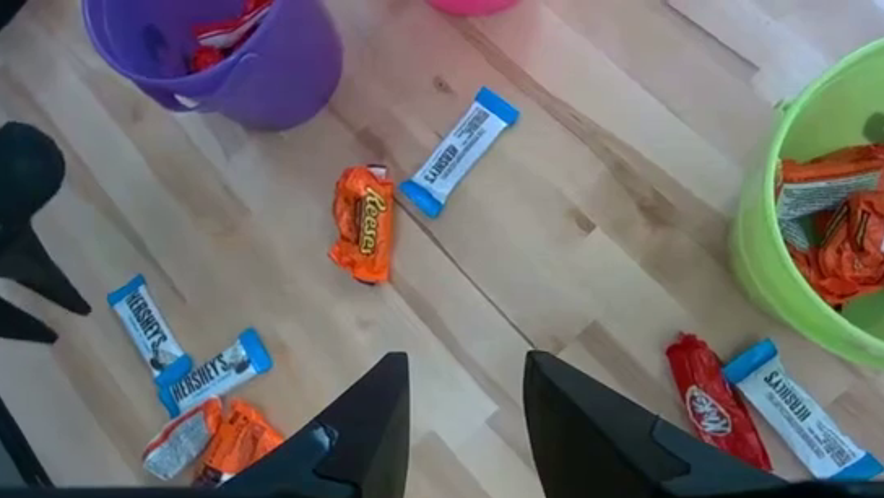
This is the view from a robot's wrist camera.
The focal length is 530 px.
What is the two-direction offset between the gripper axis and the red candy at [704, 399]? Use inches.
right by 6.0 inches, then down by 4.5 inches
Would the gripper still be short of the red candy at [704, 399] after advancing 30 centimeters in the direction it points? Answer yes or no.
no
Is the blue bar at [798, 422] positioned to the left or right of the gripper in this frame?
right
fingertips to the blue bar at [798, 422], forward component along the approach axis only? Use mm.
roughly 161 millimeters
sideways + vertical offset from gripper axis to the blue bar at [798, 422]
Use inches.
right by 8.0 inches, then down by 4.8 inches
